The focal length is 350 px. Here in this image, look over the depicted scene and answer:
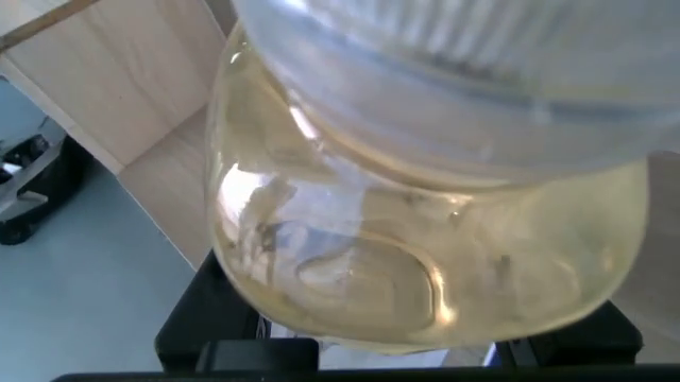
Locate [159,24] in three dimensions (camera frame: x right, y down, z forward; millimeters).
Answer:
(-321, -296, 617)

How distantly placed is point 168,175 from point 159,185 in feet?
0.079

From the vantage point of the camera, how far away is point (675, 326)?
28.4cm

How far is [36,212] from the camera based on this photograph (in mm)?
1640

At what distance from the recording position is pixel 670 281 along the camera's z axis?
0.307 metres

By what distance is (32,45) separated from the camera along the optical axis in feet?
1.748

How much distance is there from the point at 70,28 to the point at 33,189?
58.82 inches

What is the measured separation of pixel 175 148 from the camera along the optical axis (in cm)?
68.3

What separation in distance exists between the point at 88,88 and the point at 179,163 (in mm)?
195

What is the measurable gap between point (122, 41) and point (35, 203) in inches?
59.77

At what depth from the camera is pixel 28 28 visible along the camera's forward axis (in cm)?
52.4

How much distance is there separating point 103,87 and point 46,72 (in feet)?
0.258

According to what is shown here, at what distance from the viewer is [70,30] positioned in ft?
1.807

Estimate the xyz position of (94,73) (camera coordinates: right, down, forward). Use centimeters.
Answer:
(-42.4, -20.1, 59.4)

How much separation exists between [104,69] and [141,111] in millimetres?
91

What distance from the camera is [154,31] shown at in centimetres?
61.6

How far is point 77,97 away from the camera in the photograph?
23.42 inches

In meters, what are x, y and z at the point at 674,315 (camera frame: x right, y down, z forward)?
(0.284, 0.107, 0.289)
